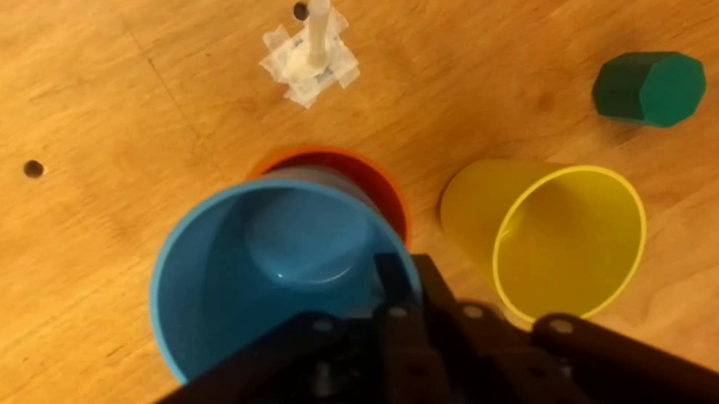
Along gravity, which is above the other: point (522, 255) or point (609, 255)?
point (609, 255)
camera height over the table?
11.6 inches
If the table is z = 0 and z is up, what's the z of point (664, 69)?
1.6 inches
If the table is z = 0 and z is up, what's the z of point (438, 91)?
0.0 inches
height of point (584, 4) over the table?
0.0 inches
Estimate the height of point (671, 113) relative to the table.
1.5 inches
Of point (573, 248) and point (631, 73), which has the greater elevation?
point (573, 248)
